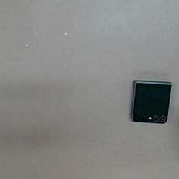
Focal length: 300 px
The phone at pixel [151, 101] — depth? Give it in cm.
60

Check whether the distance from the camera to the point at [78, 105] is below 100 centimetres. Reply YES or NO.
YES

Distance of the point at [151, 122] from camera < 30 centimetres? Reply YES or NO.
NO

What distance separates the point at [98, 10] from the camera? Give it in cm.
57

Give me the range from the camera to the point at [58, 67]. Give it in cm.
59

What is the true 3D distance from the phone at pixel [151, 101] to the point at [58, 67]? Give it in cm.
20

